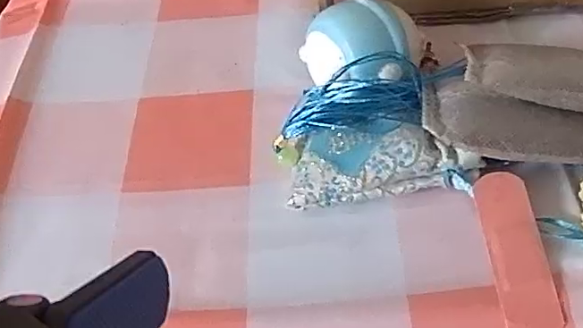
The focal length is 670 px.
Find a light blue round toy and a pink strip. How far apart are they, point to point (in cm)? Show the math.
Light blue round toy: pixel (360, 37), depth ~ 26.6 cm
Pink strip: pixel (519, 260), depth ~ 22.9 cm
Difference across the image ~ 10.0 cm
Depth difference = 26.6 - 22.9 = 3.7 cm
Total distance = sqrt(difference across the image**2 + depth difference**2) = sqrt(10.0**2 + 3.7**2) = 10.7 cm
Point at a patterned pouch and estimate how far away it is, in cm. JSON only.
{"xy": [367, 175], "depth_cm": 24.7}
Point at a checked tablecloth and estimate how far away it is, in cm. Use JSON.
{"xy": [180, 72], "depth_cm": 31.2}
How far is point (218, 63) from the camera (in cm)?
31.6
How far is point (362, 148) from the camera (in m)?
0.250
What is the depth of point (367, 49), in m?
0.265
